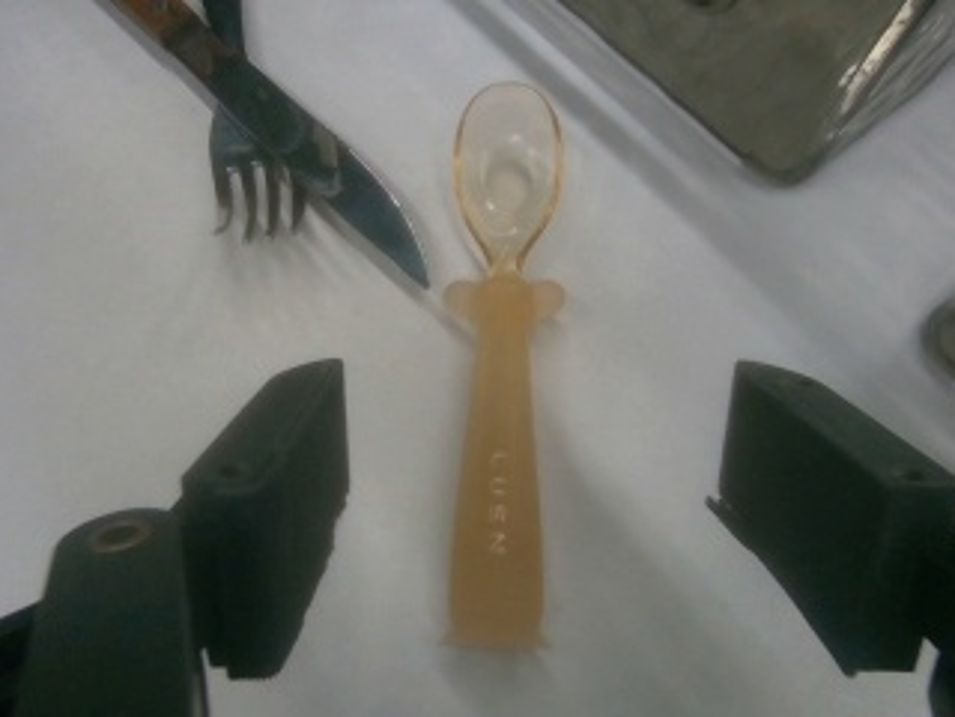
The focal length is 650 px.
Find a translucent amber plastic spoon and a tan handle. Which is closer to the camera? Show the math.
Translucent amber plastic spoon: at (511, 153), depth ≈ 17.2 cm
Tan handle: at (496, 545), depth ≈ 12.1 cm
Compare the depths: 12.1 < 17.2
Answer: tan handle
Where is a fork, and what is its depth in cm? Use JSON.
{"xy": [237, 156], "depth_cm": 17.1}
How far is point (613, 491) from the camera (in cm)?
14.0
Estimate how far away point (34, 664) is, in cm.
4.9
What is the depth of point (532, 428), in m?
0.134
